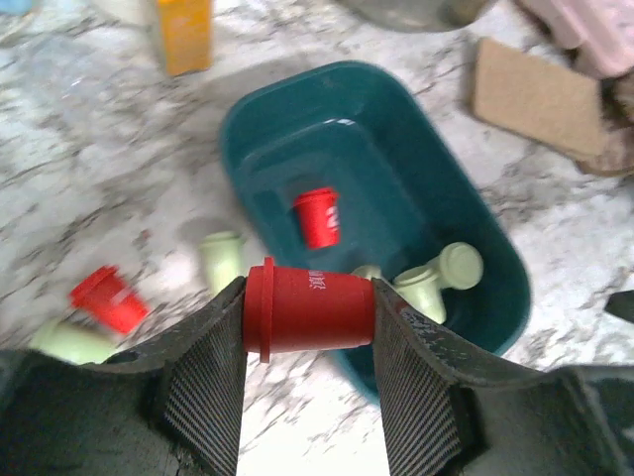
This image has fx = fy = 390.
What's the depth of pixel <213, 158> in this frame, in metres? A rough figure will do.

0.32m

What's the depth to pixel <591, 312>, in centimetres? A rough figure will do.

38cm

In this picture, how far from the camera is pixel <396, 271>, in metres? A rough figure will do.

0.33m

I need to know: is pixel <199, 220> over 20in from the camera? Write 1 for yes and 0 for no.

0

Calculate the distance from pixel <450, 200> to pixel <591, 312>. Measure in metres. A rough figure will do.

0.20m

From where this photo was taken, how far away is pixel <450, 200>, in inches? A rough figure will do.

13in

